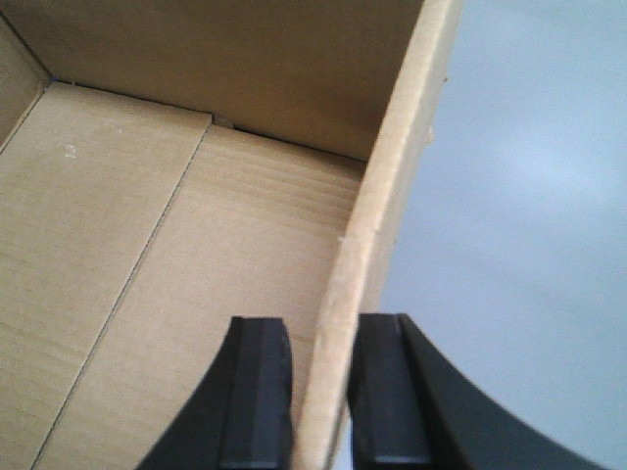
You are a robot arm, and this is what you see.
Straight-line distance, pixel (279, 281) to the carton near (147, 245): 3.6 inches.
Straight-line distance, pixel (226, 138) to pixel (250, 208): 2.4 inches.
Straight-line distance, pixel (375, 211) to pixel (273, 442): 1.9 inches.
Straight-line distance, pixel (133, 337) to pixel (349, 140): 7.1 inches.
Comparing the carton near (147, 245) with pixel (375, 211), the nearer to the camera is pixel (375, 211).
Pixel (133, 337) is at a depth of 11.4 inches.
